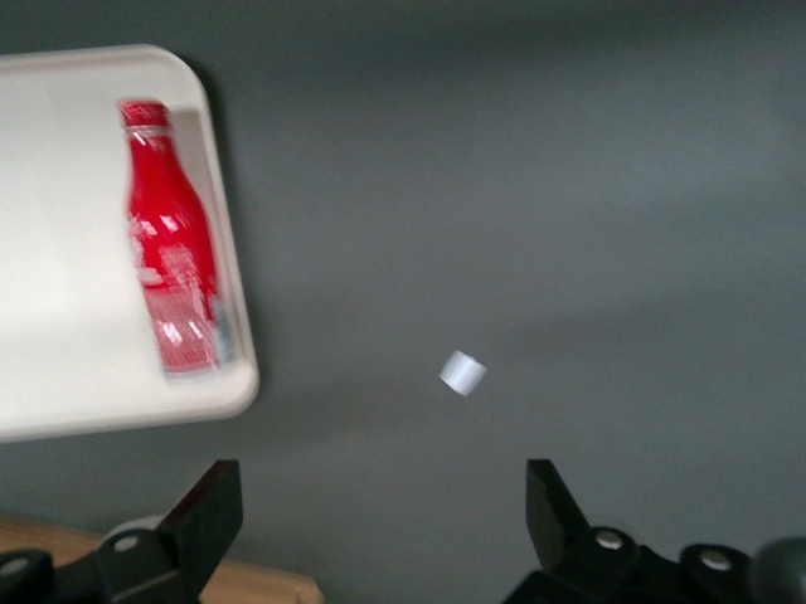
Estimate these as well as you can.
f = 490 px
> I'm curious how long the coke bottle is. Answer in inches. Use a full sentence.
At full length, the coke bottle measures close to 7.2 inches.
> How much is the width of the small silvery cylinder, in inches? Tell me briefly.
The small silvery cylinder is roughly 1.3 inches across.
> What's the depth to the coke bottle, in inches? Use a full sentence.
From the lens, the coke bottle is about 12.7 inches away.
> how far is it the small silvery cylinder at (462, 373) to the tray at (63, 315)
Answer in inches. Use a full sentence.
A string stretched from the small silvery cylinder to the tray would measure 12.4 inches.
